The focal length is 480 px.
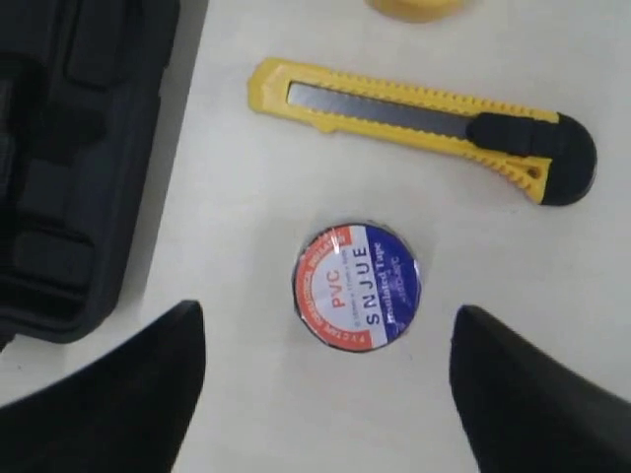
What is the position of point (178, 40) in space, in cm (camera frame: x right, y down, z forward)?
(-5.8, -7.6, 21.0)

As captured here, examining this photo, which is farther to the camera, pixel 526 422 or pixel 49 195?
pixel 49 195

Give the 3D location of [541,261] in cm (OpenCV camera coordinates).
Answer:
(9.8, 1.9, 21.2)

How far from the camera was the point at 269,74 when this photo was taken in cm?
20.3

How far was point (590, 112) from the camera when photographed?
8.18 inches

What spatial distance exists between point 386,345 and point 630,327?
0.355 feet

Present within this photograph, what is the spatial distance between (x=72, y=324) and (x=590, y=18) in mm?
245

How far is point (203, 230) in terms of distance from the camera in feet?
0.71

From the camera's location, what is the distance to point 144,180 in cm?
20.6

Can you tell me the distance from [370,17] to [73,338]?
0.583 ft

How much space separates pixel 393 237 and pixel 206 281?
0.280 feet

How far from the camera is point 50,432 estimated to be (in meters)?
0.06

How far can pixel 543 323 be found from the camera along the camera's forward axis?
213mm

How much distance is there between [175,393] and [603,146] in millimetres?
205

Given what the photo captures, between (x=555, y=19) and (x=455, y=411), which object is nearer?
(x=455, y=411)

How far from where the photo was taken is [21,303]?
7.81 inches

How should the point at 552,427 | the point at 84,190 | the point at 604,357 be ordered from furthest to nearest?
the point at 604,357
the point at 84,190
the point at 552,427

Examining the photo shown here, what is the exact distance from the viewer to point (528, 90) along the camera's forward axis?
20.8cm

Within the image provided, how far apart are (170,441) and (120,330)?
17.4 centimetres

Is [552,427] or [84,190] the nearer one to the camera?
[552,427]

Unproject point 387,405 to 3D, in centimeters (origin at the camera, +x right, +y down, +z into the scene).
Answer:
(3.3, 8.4, 21.7)

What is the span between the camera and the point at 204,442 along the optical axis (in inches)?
3.14

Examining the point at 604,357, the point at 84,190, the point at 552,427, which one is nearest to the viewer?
the point at 552,427
